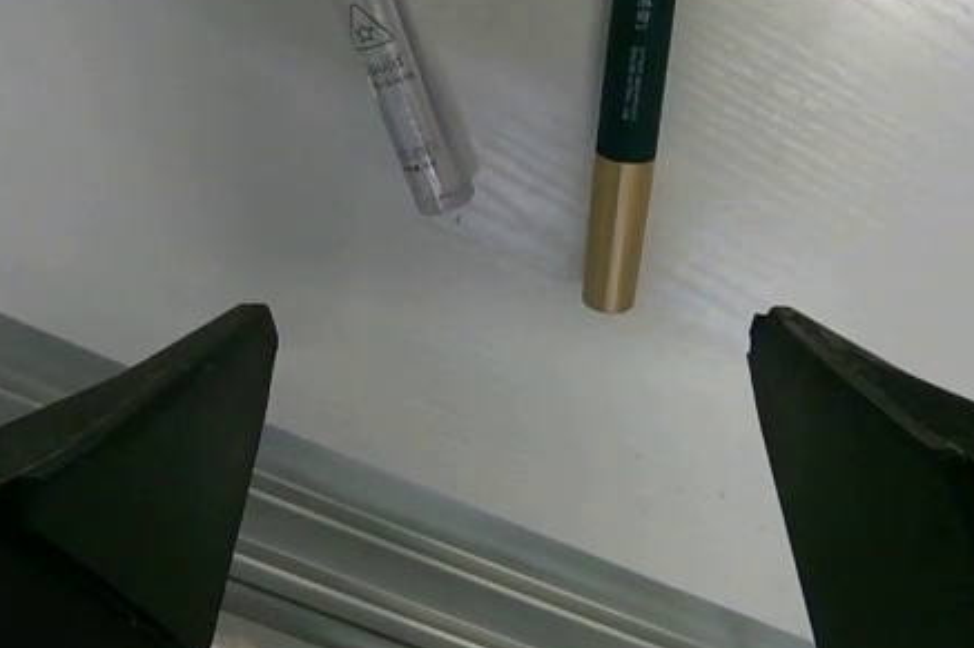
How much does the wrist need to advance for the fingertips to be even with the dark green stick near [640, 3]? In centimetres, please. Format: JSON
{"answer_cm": 6.7}
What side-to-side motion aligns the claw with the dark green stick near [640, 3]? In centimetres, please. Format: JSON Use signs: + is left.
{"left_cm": -2.7}
